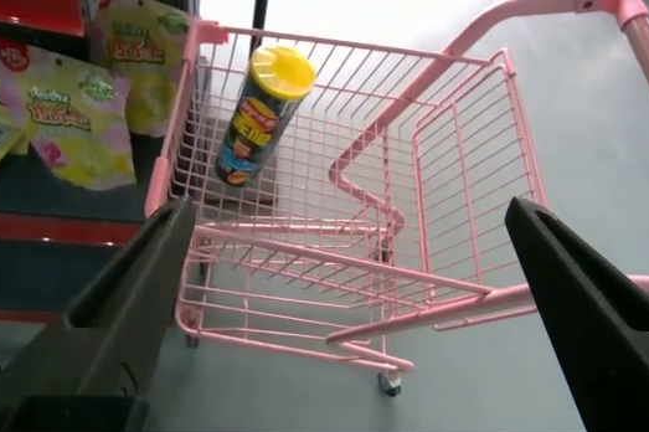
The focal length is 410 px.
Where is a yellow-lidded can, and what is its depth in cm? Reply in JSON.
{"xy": [282, 75], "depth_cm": 41.8}
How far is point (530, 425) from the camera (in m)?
1.223
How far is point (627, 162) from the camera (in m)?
1.859
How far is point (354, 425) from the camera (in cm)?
105.4
